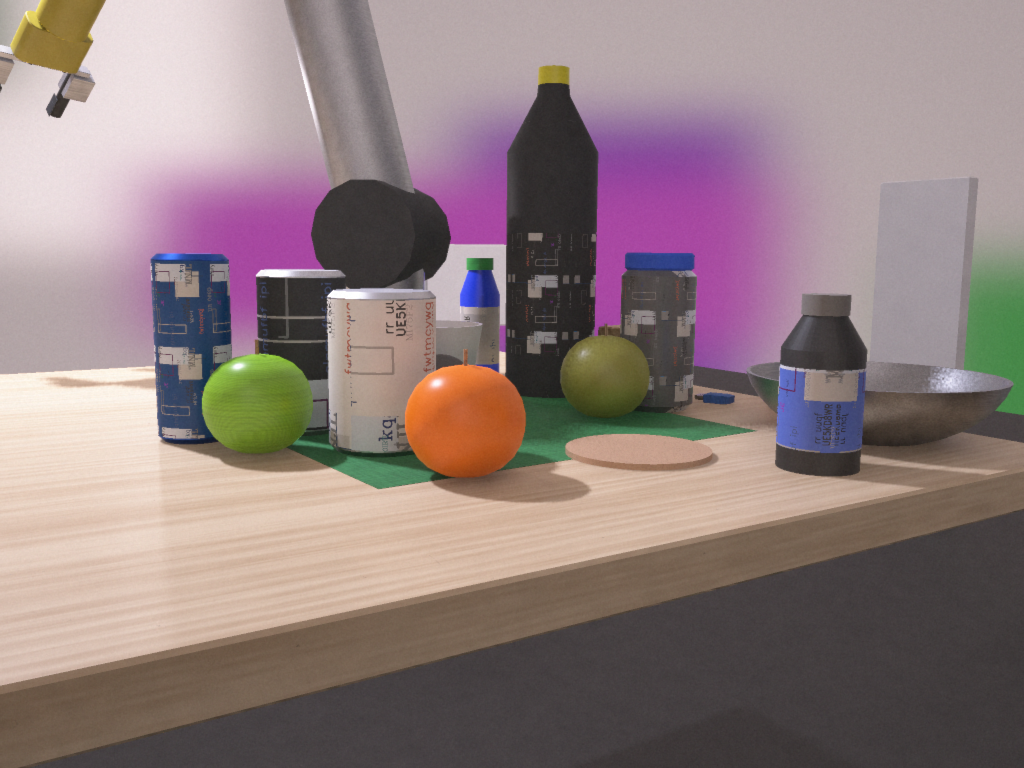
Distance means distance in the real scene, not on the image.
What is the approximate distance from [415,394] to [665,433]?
0.788 feet

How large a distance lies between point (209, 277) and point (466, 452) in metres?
0.242

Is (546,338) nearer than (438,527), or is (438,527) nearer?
(438,527)

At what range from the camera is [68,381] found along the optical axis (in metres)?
0.969

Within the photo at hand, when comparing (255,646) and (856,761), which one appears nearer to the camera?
(255,646)

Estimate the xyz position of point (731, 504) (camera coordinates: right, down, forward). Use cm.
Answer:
(12.2, 6.7, 51.6)

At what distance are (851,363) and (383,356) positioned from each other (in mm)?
296

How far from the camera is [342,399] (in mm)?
623

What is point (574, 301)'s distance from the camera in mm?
880

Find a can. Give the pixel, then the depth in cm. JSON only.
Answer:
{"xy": [188, 338], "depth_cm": 64.7}

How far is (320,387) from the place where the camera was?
68.9 cm

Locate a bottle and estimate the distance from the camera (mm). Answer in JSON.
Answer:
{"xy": [549, 238], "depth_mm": 867}

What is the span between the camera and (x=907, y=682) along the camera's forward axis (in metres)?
1.831

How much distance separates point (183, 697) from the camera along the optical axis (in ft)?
1.065

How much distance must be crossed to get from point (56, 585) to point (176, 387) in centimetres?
28.5

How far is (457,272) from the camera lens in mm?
2491

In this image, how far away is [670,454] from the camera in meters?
0.623

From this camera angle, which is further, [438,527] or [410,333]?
[410,333]

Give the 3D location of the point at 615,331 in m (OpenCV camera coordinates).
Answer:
(0.101, -0.051, 0.910)
